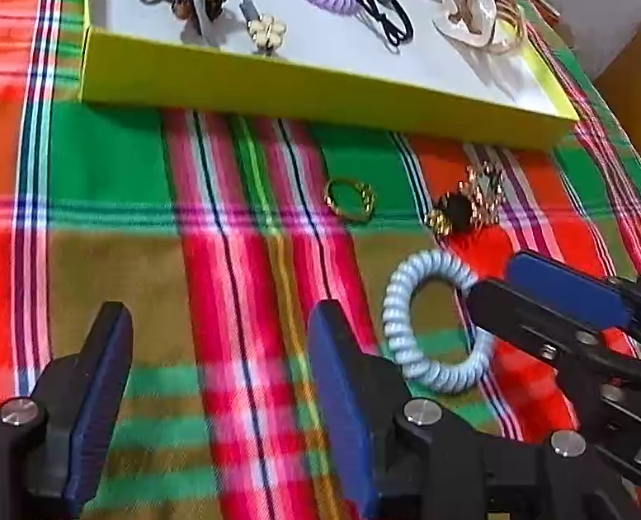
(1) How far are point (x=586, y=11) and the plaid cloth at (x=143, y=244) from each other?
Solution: approximately 150.9 centimetres
